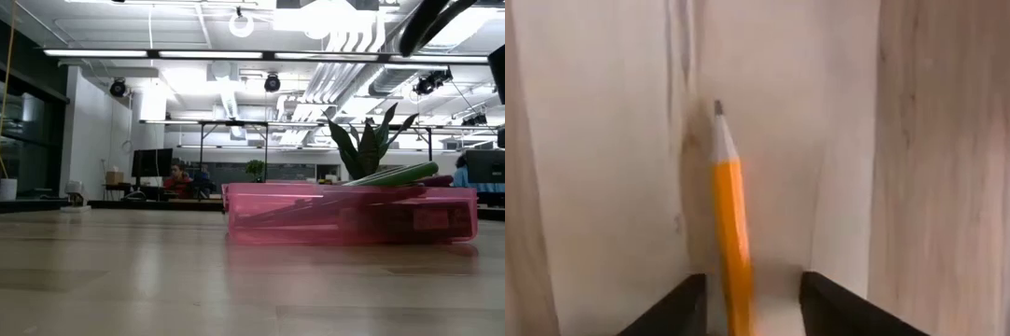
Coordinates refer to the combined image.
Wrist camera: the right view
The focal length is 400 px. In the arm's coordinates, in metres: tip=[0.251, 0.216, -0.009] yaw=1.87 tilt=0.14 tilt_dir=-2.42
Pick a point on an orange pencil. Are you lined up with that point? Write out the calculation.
Orange pencil: pixel (729, 233)
Where the gripper would land: (760, 288)
Gap right in the picture ≈ -0.008 m
Gap up in the picture ≈ 0.017 m
Picture right, in the arm's axes = (cos(yaw), sin(yaw)) = (cos(1.87), sin(1.87)) = (-0.295, 0.956)
Picture up, in the arm's axes = (-sin(yaw), cos(yaw)) = (-0.956, -0.295)
Move = gap right × picture right + gap up × picture up = -0.008 × (-0.295, 0.956) + 0.017 × (-0.956, -0.295) = (-0.014, -0.013) m
Target = tip + move = (0.251, 0.216) + (-0.014, -0.013) = (0.237, 0.203) m
Length of the move = √((-0.014)² + (-0.013)²) = 0.019 m
Lined up (within 0.02 m)? 0.019 < 0.02, so yes
